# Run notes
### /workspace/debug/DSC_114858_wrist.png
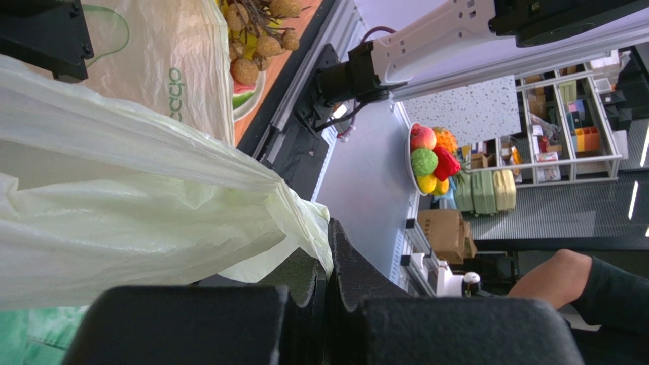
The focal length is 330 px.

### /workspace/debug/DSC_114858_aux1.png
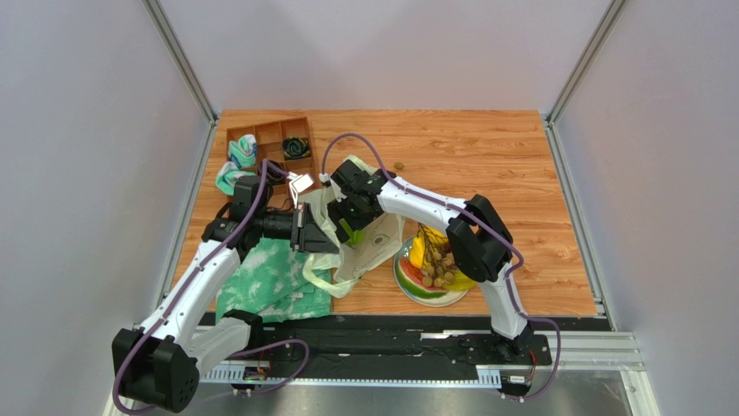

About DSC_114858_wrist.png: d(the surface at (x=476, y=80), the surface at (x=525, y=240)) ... 363.7 centimetres
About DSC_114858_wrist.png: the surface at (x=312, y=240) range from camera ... 11.4 centimetres
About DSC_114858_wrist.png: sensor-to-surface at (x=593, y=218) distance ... 359.9 centimetres
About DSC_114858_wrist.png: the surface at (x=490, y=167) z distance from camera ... 407.8 centimetres
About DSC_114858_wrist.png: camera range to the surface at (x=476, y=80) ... 79.9 centimetres
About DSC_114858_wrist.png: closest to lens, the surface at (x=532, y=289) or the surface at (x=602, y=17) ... The surface at (x=602, y=17)
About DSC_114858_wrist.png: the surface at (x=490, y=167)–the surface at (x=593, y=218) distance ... 119.2 centimetres
